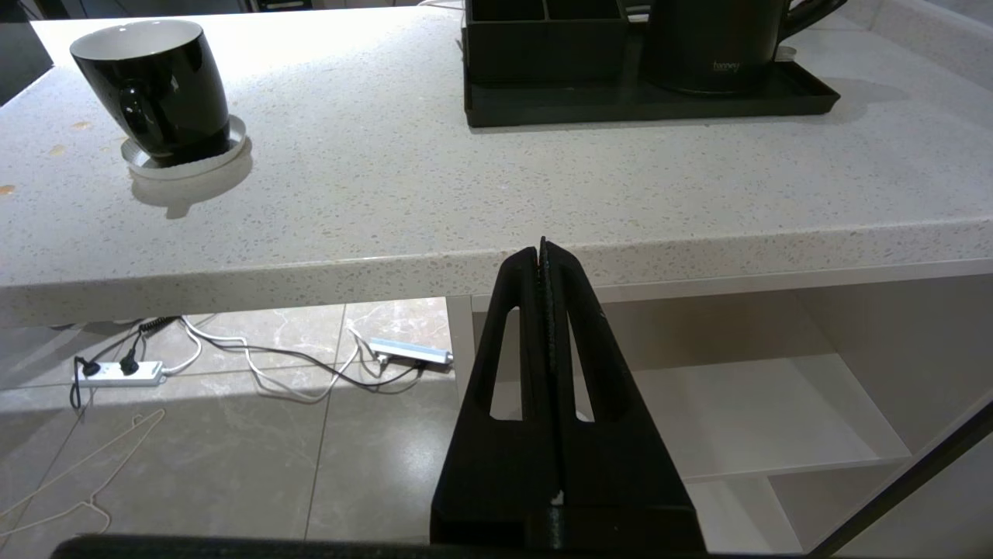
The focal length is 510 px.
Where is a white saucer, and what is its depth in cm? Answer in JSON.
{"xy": [143, 165], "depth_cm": 37.6}
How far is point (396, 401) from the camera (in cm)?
126.9
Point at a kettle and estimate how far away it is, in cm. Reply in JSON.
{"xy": [711, 37], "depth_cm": 47.0}
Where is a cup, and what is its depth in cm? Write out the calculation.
Location: (146, 64)
Edges: (107, 109), (218, 72)
Size in pixels = sqrt((218 - 107)^2 + (109 - 72)^2) = 117 px
Physical size: about 8.3 cm
Depth = focal length * physical size / size in pixels = 510 * 8.3 / 117 = 36.2 cm
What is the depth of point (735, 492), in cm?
98.5
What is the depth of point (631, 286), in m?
0.350
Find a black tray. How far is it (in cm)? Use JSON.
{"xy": [794, 94], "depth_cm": 48.7}
